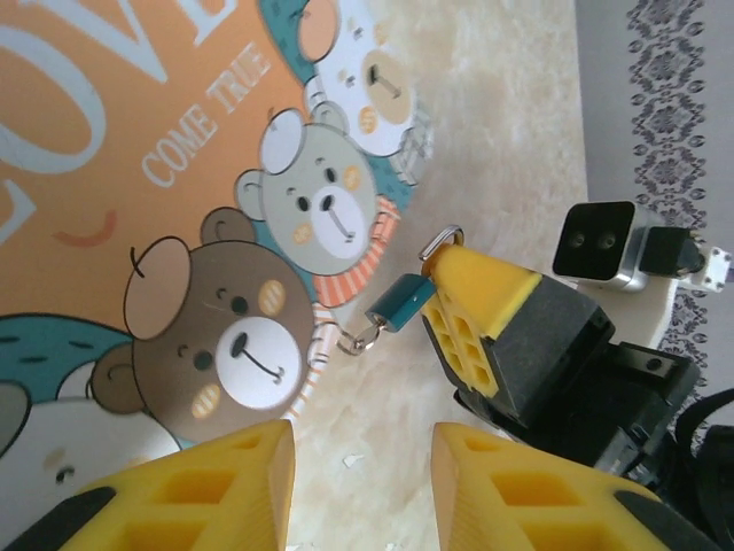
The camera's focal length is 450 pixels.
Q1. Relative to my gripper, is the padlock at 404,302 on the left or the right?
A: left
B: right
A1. B

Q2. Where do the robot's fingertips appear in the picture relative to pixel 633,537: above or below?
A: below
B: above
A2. B

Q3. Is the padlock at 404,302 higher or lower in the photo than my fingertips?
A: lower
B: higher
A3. B

